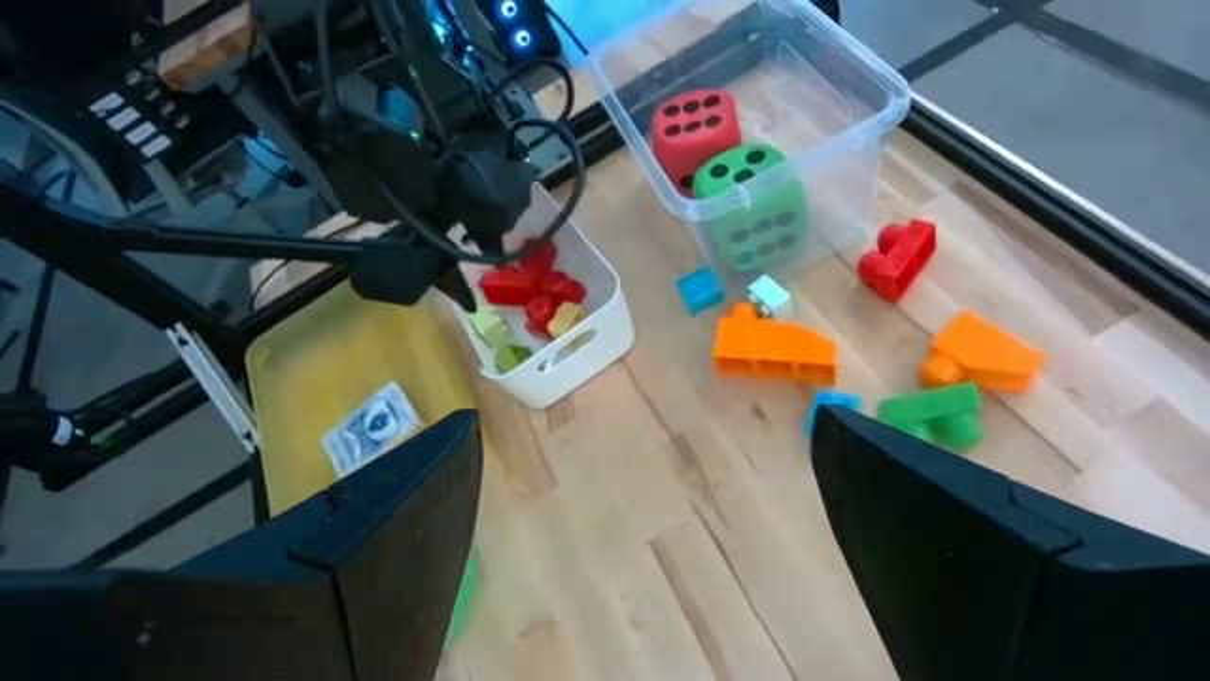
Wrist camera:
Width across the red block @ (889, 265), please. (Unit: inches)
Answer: Around 1.7 inches
